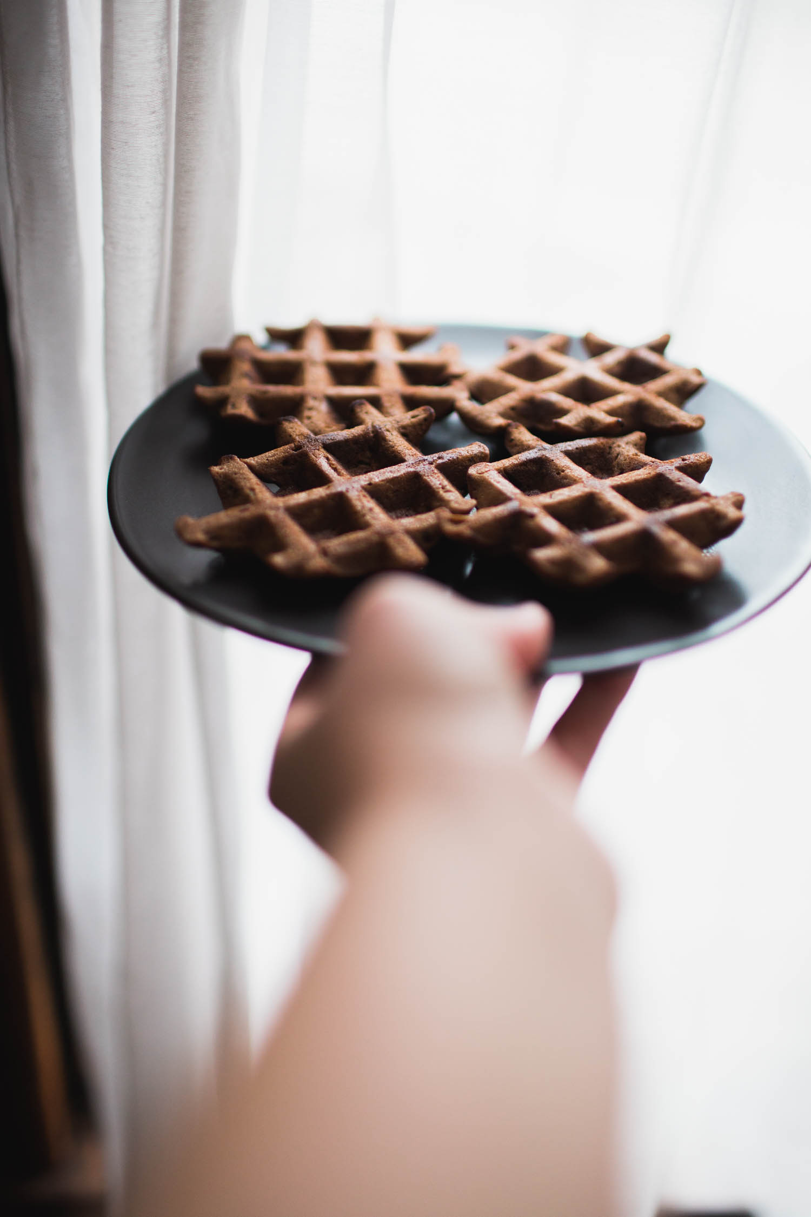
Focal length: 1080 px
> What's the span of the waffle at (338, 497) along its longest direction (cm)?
10.5 cm
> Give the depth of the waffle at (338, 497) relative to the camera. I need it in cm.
35.4 cm
